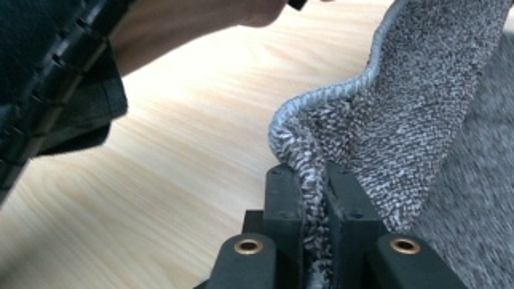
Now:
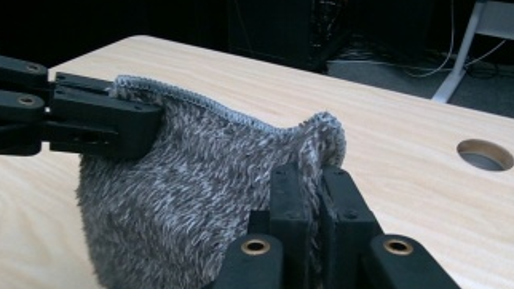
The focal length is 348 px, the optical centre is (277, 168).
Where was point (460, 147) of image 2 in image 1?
out of view
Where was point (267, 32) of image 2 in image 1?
out of view
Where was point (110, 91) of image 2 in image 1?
moved
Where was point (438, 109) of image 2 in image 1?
out of view
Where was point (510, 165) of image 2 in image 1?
out of view
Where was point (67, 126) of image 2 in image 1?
moved
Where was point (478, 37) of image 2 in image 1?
out of view
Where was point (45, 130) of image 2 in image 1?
moved
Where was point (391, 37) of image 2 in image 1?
out of view
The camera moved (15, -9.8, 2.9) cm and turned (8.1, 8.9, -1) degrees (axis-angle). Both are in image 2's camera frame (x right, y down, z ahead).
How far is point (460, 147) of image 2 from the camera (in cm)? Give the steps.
In image 1: out of view, so can't triangulate
Depth by eye ≈ 34.4 cm
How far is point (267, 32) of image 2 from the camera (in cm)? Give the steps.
In image 1: out of view, so can't triangulate
Depth by eye ≈ 159.9 cm
